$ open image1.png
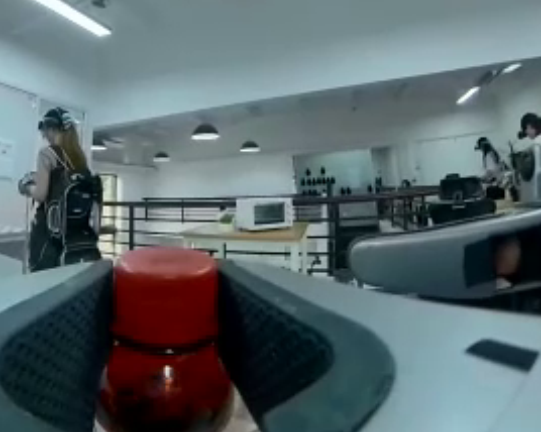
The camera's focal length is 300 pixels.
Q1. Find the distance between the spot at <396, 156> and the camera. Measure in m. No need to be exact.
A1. Approximately 6.6 meters.

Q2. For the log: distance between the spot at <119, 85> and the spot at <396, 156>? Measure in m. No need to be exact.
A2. Roughly 5.6 meters in a straight line.

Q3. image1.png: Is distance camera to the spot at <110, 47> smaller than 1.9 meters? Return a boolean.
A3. false

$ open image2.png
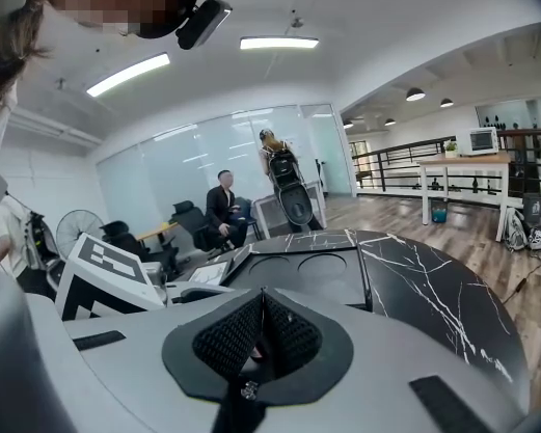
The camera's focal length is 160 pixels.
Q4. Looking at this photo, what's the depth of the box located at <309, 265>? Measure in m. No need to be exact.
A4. The box located at <309, 265> sits about 0.3 meters away.

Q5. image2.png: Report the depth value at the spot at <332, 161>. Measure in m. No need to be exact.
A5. 3.8 meters.

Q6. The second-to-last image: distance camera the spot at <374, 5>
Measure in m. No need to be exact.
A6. Somewhere near 3.1 meters.

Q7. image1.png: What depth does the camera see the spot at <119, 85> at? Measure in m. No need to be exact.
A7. It's roughly 3.8 meters from the lens.

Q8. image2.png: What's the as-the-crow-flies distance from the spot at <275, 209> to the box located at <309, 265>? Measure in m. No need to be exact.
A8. 2.9 meters

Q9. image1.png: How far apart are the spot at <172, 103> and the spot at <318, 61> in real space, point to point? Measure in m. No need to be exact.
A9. Roughly 1.9 meters in a straight line.

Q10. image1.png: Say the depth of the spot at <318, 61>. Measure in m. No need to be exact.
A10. Estimated at 3.3 meters.

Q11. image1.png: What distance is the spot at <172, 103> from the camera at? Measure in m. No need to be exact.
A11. Maybe 3.7 meters.

